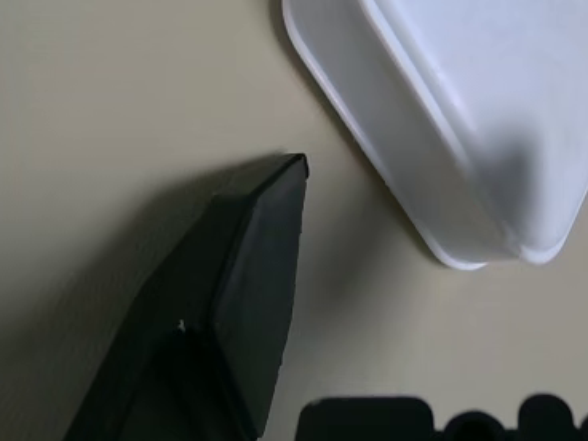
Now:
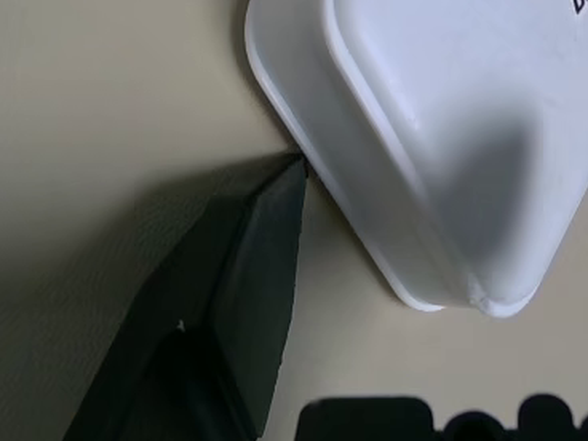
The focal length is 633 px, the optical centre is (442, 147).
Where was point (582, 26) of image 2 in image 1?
[585, 2]
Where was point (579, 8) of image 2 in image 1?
out of view
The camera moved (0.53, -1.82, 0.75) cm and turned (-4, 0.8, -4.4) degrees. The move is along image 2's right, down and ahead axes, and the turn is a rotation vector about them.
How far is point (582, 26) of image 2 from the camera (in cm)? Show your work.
Same point in image 1: (585, 2)
Lens distortion: small
With the camera's turn undone = (585, 2) rotated by (4, -0.8, 4.4) degrees = (591, -33)
Shift in y = -33 - 26 = -59 px
Pixels from centre = -33 - 147 = -180 px
Depth = (focal length × move down - pixels from centre × move ahead) / shift = (633 × (-1.82) - (-180) × 0.75) / (-59) = (-1152.06 - (-135)) / (-59) = -1017.06 / (-59) = 17.2 cm
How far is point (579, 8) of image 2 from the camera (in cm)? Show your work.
Same point in image 1: out of view, so can't triangulate
Estimated depth ≈ 17.9 cm
